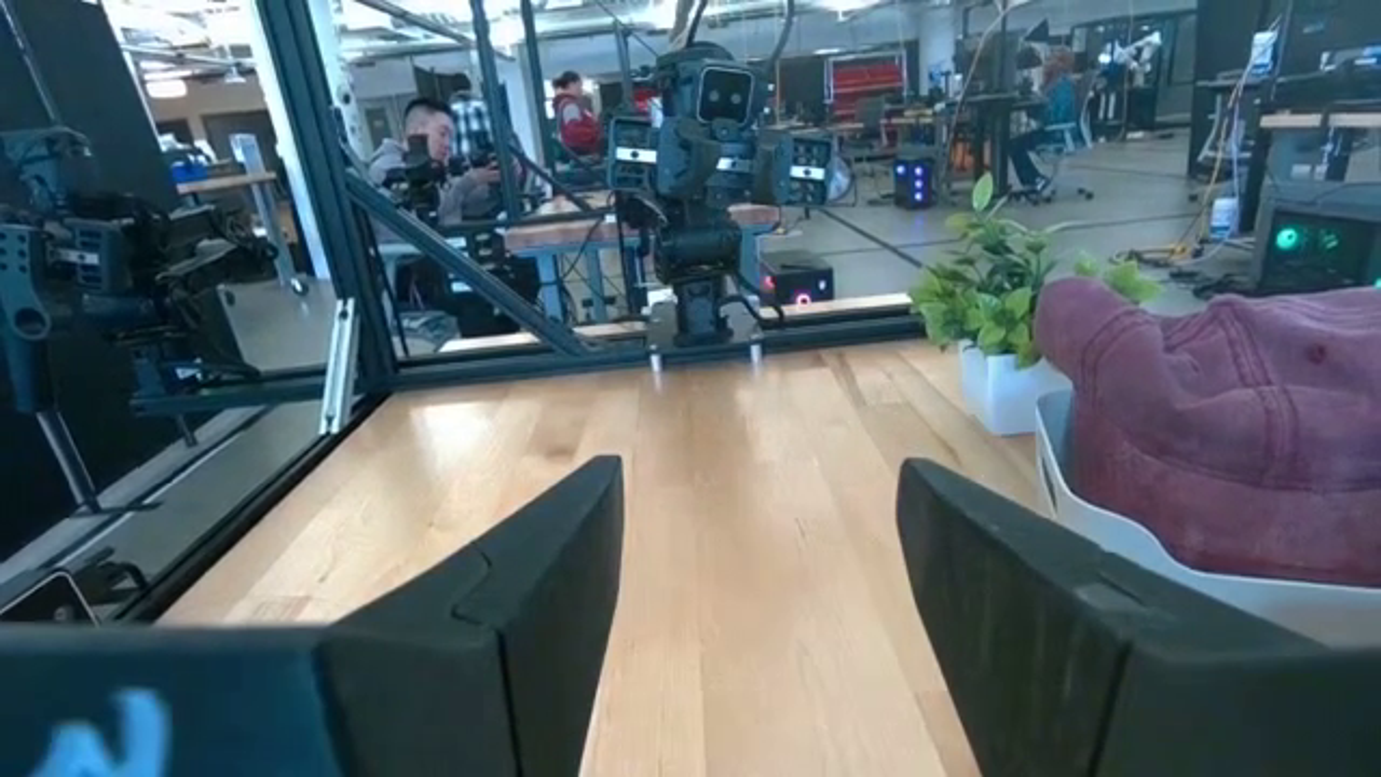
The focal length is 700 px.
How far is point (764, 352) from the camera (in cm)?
76.2
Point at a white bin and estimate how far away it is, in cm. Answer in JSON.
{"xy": [1330, 614], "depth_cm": 26.4}
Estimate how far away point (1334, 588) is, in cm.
25.6
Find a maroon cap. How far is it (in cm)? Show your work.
Location: (1231, 391)
Endpoints: (1203, 569), (1214, 300)
Apparent span = √((1214 - 1203)² + (569 - 300)²) = 269 px
Real span ≈ 11.7 cm
Distance = focal length · real span / apparent span = 700 · 11.7 / 269 = 30.4 cm
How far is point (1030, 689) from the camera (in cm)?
7.2
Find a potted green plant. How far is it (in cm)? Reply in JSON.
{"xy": [976, 294], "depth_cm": 46.9}
